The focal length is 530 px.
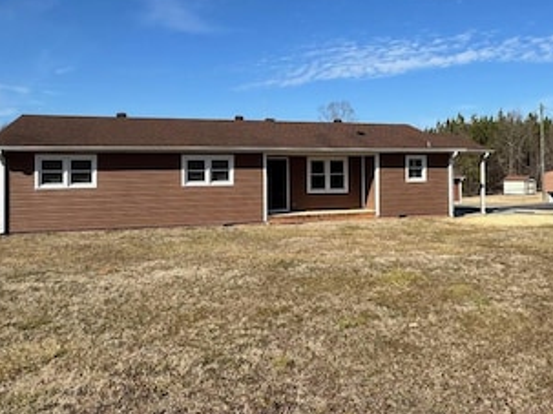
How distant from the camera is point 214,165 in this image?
1716 centimetres

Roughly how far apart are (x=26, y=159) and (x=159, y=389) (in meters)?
12.8

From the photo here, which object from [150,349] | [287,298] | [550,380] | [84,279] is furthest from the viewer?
[84,279]

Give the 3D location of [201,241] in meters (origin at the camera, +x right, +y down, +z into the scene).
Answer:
(-1.78, 0.80, 13.23)

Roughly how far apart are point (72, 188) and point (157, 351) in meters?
11.6

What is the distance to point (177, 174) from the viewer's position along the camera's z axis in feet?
55.2

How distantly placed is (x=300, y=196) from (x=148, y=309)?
1275cm

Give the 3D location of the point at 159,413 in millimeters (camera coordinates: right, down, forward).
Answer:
(-856, 1525, 4199)

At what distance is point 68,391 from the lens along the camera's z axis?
182 inches

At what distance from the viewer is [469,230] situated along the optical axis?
49.4 ft

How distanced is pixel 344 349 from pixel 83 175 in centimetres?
1257

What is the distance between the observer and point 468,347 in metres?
5.35

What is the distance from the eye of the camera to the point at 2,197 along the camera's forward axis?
15.3m

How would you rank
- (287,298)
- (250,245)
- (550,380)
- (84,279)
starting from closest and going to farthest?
(550,380), (287,298), (84,279), (250,245)

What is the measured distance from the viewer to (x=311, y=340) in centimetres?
567

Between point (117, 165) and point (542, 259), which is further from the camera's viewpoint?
point (117, 165)

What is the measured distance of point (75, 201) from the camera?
15937 mm

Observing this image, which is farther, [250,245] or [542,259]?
[250,245]

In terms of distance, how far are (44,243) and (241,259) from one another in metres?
5.80

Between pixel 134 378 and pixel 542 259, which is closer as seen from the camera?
pixel 134 378

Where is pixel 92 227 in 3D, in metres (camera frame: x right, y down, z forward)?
(-5.31, 0.53, 16.08)

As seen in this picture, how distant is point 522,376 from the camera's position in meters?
4.62

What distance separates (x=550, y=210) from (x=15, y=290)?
70.1 ft
